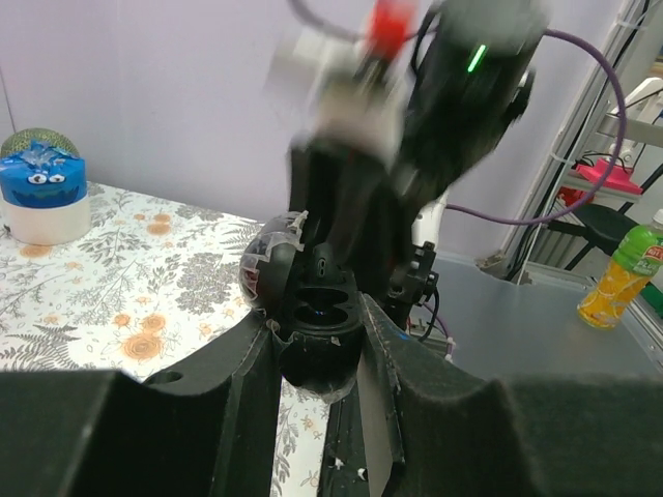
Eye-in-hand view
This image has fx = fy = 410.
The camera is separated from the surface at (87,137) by 81.0 cm.
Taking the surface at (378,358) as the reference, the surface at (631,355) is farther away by 57.6 cm.
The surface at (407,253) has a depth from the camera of 25.7 cm.
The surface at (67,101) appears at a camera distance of 78.0 cm.
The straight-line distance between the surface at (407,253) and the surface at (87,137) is 80.0 cm.
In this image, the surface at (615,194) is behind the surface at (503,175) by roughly 55.5 cm.
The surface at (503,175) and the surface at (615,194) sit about 83.0 cm from each other.
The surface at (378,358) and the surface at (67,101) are 91.5 cm apart.
